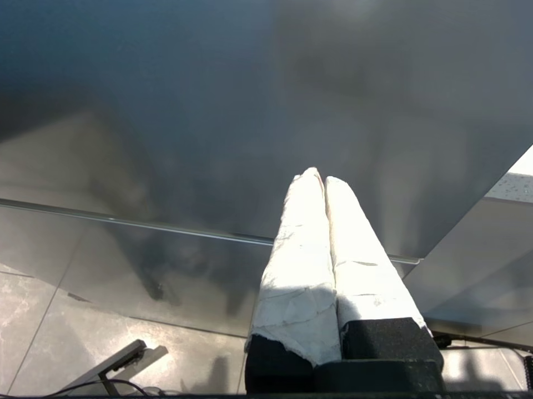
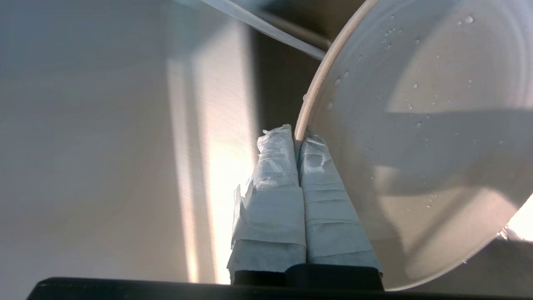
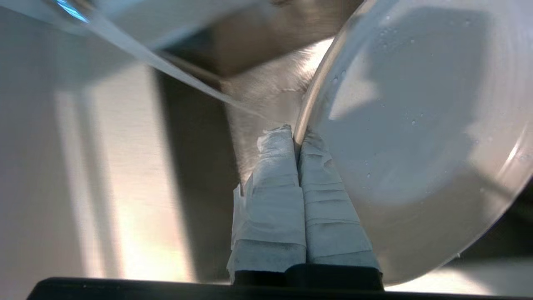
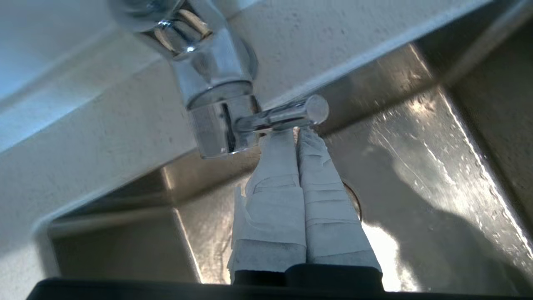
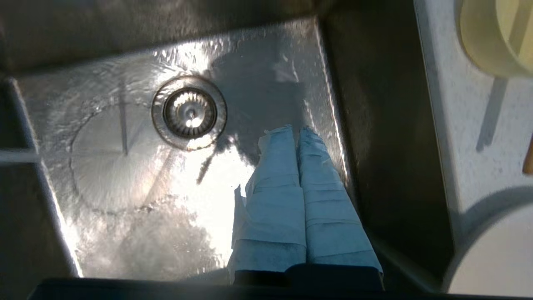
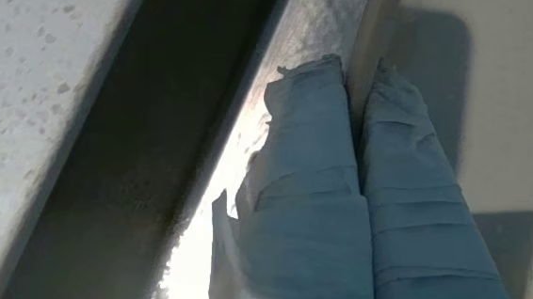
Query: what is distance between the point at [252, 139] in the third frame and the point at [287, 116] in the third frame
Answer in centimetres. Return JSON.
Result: {"answer_cm": 9.7}
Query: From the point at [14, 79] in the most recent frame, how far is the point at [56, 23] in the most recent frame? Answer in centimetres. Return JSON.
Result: {"answer_cm": 2.5}
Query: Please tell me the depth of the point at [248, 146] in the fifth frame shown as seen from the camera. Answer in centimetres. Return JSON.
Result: {"answer_cm": 46.6}
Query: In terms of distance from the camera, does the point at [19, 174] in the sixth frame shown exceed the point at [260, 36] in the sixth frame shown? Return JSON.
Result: {"answer": false}
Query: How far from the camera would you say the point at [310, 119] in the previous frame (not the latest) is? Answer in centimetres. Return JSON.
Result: {"answer_cm": 47.6}
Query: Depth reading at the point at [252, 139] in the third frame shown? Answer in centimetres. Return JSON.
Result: {"answer_cm": 61.9}
